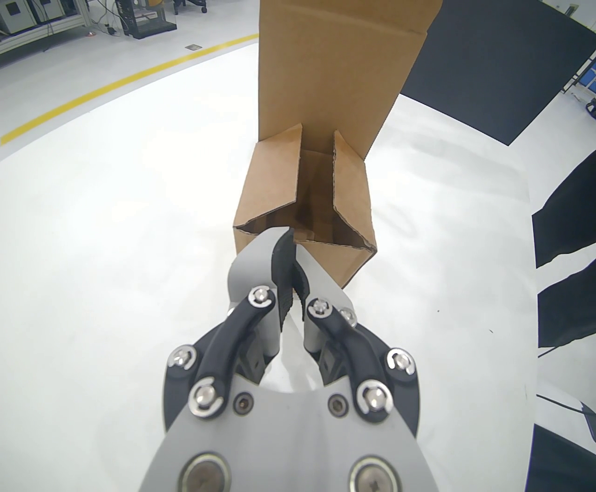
Q1. Which one is deeper in the image, point x=446, y=177 or point x=81, y=417?
A1. point x=446, y=177

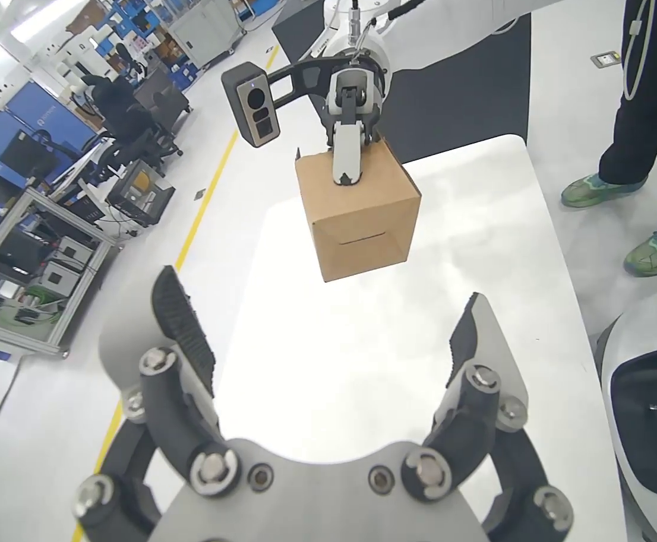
Q2. Which one is deeper in the image, point x=18, y=363 or point x=594, y=455?
A2. point x=18, y=363

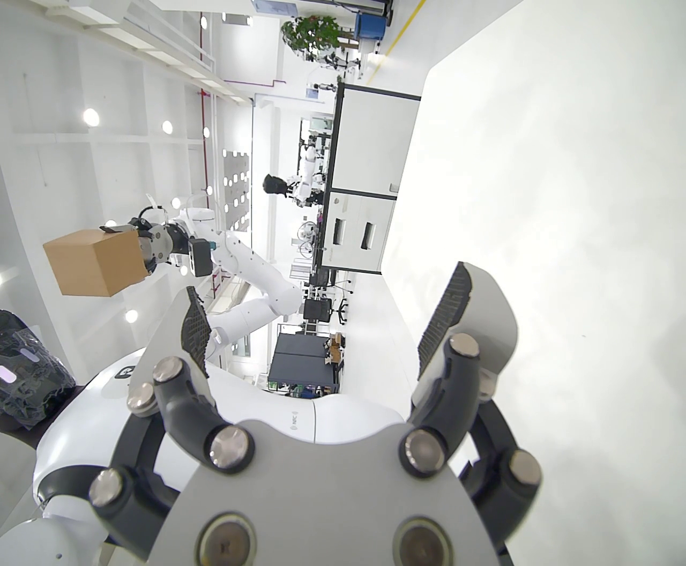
Q3. Which one is deeper in the image, point x=535, y=336 or the carton at x=95, y=262?
A3. carton at x=95, y=262

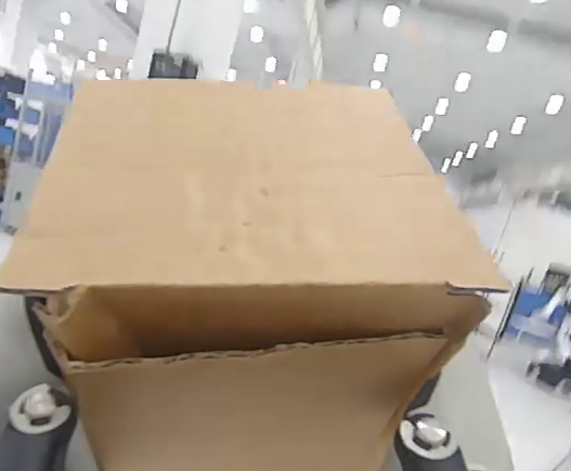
Q4. Which one is deeper in the image, point x=292, y=40 or point x=508, y=362?
A4. point x=292, y=40

